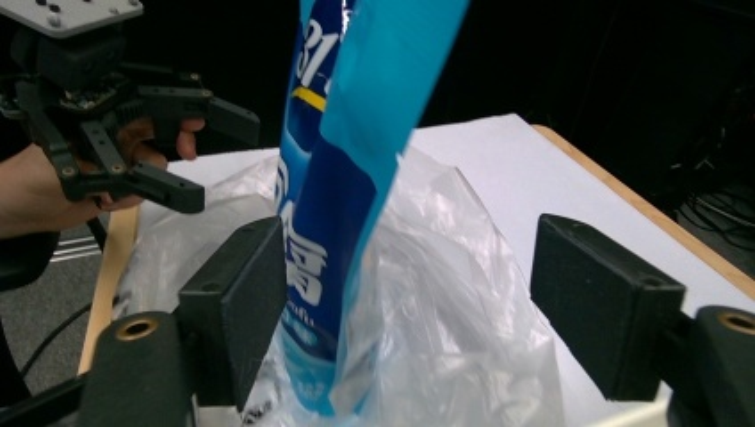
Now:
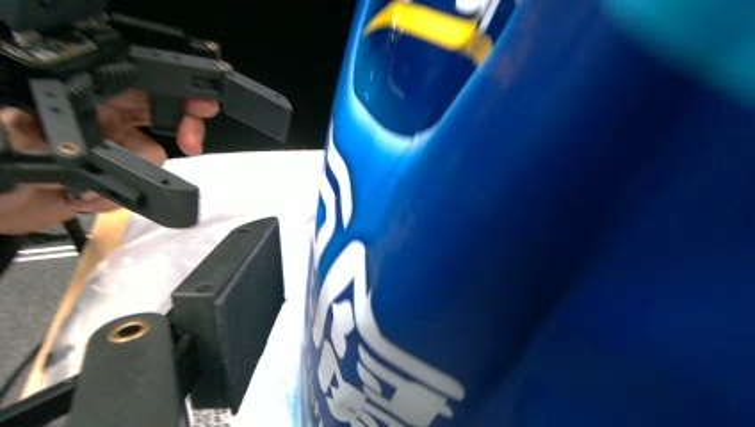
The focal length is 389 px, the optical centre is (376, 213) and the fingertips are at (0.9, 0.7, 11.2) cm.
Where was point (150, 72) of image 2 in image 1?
[154, 103]
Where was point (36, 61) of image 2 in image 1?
[83, 110]
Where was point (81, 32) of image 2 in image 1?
[105, 83]
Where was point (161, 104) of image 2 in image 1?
[161, 124]
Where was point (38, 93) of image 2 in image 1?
[88, 132]
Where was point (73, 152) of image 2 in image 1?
[119, 170]
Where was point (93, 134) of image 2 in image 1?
[123, 154]
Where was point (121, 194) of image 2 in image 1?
[154, 195]
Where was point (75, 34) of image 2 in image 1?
[102, 85]
